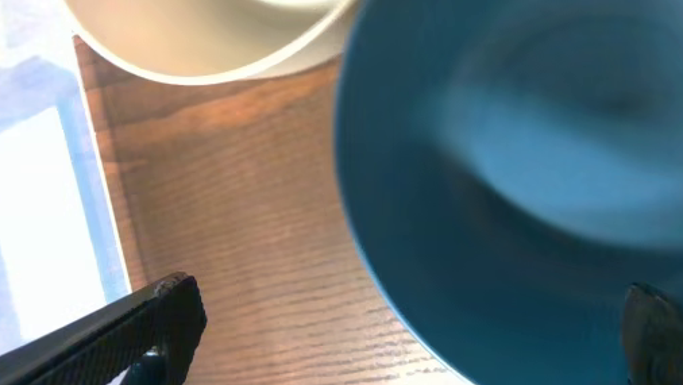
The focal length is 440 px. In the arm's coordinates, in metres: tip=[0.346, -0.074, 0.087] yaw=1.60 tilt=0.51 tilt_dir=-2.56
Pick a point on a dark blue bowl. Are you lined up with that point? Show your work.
Dark blue bowl: pixel (590, 101)
Spot straight below the gripper: (457, 251)
Offset right in the image: about 0.048 m
Offset up in the image: about 0.057 m
Image right, in the arm's axes = (cos(yaw), sin(yaw)) = (cos(1.60), sin(1.60)) = (-0.029, 1.000)
Image up, in the arm's axes = (-sin(yaw), cos(yaw)) = (-1.000, -0.029)
Move = offset right * image right + offset up * image up = 0.048 * (-0.029, 1.000) + 0.057 * (-1.000, -0.029) = (-0.058, 0.046) m
Target = tip + move = (0.346, -0.074) + (-0.058, 0.046) = (0.288, -0.028) m
Distance to move = sqrt((-0.058)^2 + 0.046^2) = 0.074 m
Lined up (within 0.02 m)? 0.074 >= 0.02, so no
